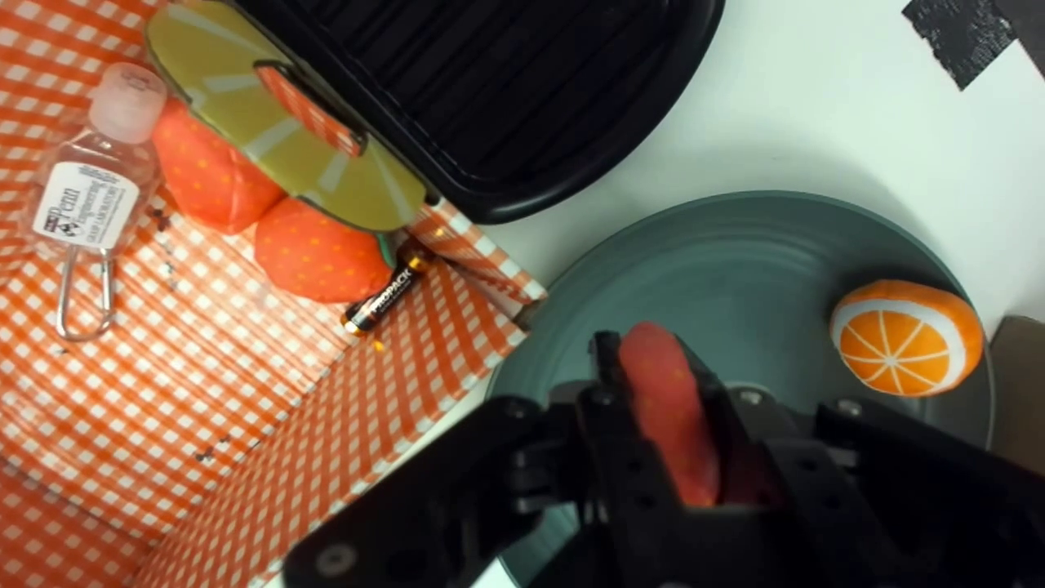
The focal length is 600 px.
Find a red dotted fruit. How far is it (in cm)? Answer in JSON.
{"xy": [665, 392], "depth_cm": 13.6}
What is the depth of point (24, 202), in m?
0.236
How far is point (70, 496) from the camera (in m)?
0.291
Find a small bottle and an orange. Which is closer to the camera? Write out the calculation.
Small bottle: pixel (99, 162), depth: about 22.0 cm
Orange: pixel (907, 340), depth: about 26.0 cm
Comparison: 22.0 < 26.0
Answer: small bottle
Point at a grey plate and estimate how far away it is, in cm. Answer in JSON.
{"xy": [735, 270], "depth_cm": 29.0}
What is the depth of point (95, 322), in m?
0.276
